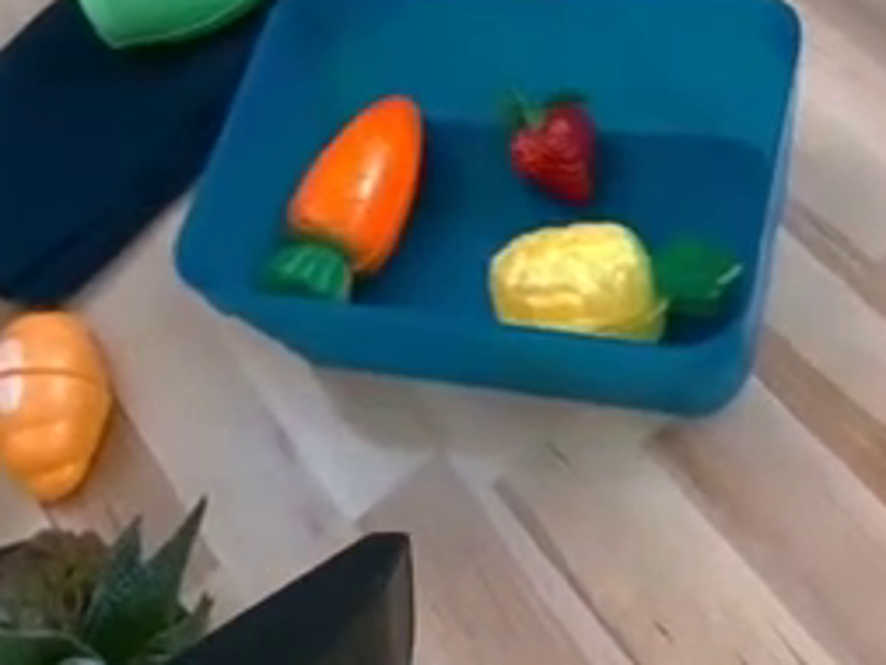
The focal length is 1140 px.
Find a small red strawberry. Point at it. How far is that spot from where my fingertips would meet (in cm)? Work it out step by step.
Where the fingertips would meet: pixel (699, 576), depth ≈ 10.9 cm
Small red strawberry: pixel (555, 134), depth ≈ 39.4 cm
Forward = object depth − fingertip depth = 39.4 − 10.9 = 28.5 cm
Right of the fingertips ≈ -2.2 cm
Down from the fingertips ≈ -10.4 cm
Distance = √(forward² + right² + down²) = √(28.5² + (-2.2)² + (-10.4)²) = 30.4 cm
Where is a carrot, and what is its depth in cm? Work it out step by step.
Location: (362, 183)
Opposite edges: (303, 179), (404, 218)
Size in pixels = √((404 − 303)² + (218 − 179)²) = 108 px
Real size ≈ 3.7 cm
Depth = focal length × real size / size in pixels = 1140 × 3.7 / 108 = 39.1 cm
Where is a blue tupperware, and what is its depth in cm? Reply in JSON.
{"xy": [681, 54], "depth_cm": 38.3}
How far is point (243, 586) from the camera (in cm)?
38.1
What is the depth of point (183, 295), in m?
0.437
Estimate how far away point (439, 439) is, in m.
0.389
